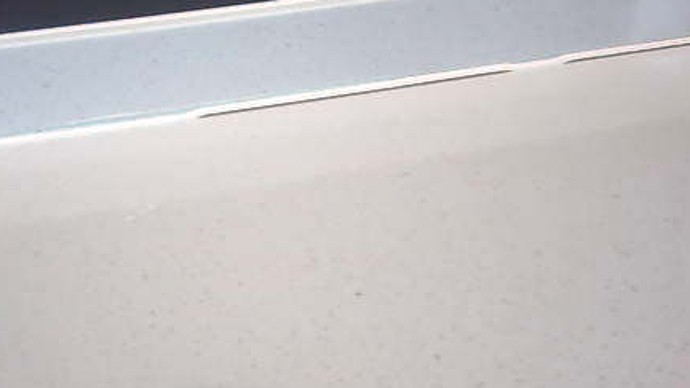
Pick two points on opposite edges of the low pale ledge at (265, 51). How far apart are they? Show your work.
Physical size: about 5.1 cm
Opposite edges: (260, 6), (272, 97)
Apparent size = sqrt((272 - 260)^2 + (97 - 6)^2) = 92 px
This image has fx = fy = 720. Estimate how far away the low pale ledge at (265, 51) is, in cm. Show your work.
Distance from the camera = focal length * physical size / apparent size = 720 * 5.1 / 92 = 39.9 cm
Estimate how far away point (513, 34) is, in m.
0.443
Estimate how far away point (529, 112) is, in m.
0.405
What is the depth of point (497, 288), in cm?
27.0
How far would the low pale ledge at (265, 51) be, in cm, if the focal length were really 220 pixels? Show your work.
Distance from the camera = focal length * physical size / apparent size = 220 * 5.1 / 92 = 12.2 cm
